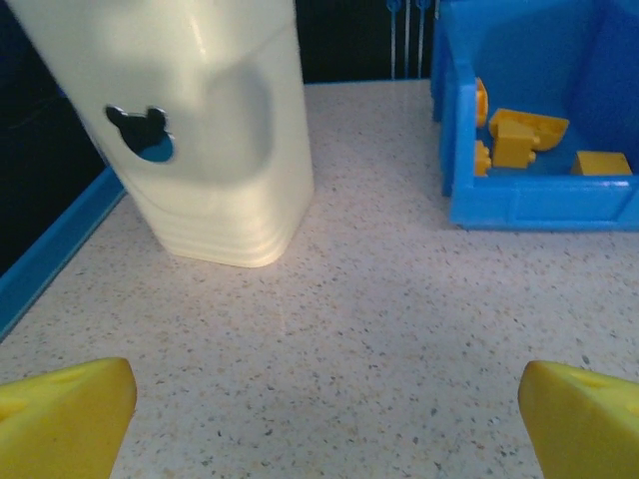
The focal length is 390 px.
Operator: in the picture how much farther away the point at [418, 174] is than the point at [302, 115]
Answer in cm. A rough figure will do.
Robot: 7 cm
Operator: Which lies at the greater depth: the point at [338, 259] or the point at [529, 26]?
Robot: the point at [529, 26]
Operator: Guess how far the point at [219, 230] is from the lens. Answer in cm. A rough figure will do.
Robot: 28 cm
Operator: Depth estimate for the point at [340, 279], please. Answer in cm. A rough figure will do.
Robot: 29 cm
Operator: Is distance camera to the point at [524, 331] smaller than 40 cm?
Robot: yep
